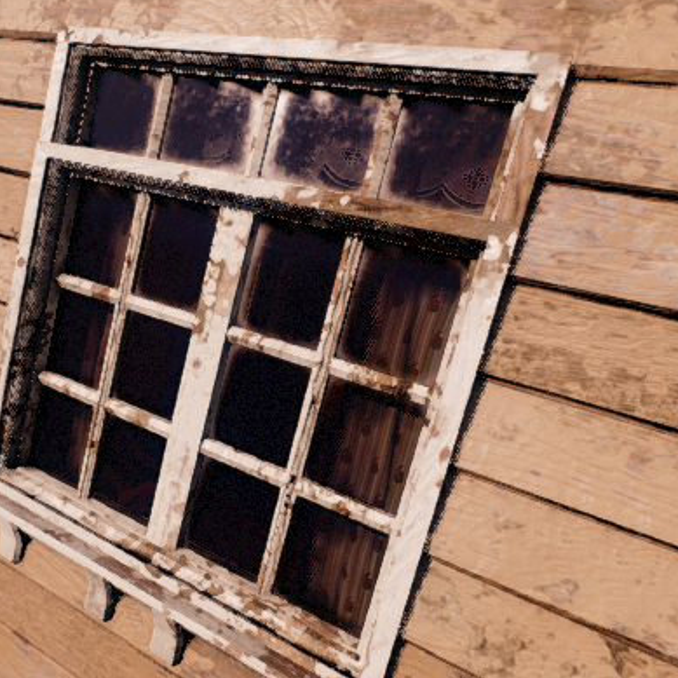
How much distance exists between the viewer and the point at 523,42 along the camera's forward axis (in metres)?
1.23

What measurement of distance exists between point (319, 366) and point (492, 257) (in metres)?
0.49

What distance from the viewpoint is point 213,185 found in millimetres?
1422

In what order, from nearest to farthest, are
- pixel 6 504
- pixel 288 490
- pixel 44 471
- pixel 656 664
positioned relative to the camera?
pixel 656 664, pixel 288 490, pixel 6 504, pixel 44 471

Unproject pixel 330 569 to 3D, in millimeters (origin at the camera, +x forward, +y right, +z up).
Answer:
(1563, -33, -645)

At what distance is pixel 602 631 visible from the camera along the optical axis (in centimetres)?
120

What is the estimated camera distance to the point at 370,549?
1529 millimetres

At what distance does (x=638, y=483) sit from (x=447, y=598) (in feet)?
1.55

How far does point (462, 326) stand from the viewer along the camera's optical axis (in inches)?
48.6

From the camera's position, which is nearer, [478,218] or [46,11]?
[478,218]

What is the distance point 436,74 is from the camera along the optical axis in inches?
50.4

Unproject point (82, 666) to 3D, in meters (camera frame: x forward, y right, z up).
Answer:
(1.64, -0.80, -1.02)

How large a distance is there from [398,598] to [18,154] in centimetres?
172

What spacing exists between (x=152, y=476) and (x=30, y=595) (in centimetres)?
196

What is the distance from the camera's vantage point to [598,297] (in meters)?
1.19

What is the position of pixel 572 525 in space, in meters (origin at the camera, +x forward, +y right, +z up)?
(1.22, 0.47, -0.39)

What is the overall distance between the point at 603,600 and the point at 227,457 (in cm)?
92

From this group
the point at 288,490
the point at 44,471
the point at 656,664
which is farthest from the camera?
the point at 44,471

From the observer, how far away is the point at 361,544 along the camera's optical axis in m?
1.53

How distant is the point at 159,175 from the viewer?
1474 millimetres

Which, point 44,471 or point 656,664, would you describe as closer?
point 656,664

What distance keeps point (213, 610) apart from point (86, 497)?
1.92 ft

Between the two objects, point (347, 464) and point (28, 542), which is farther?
point (28, 542)
